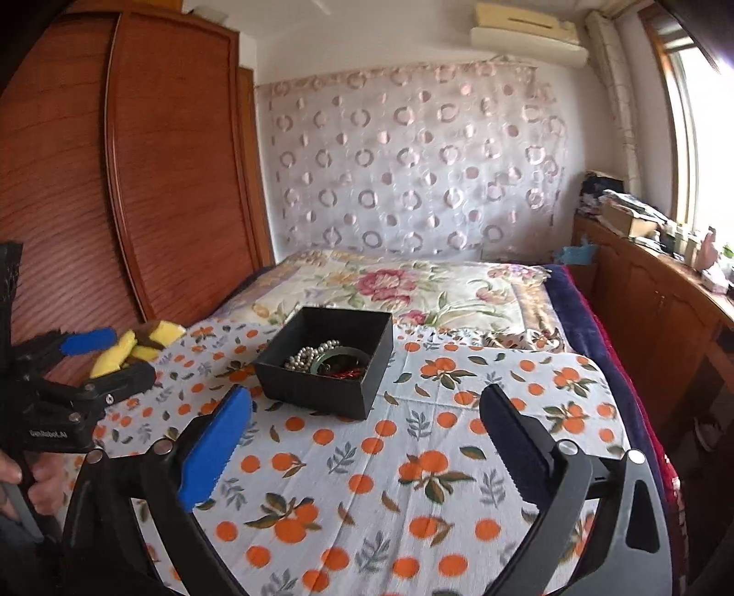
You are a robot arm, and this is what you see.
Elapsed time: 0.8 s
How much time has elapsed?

0.8 seconds

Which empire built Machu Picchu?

The Inca Empire

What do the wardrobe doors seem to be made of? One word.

Wood

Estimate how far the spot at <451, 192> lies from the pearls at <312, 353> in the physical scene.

1888 millimeters.

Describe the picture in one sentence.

A bedroom with an open black box of jewellery on a bed covered in an orange-fruit print cloth, with gripper jaws in the foreground.

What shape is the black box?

The black box is square with an open top.

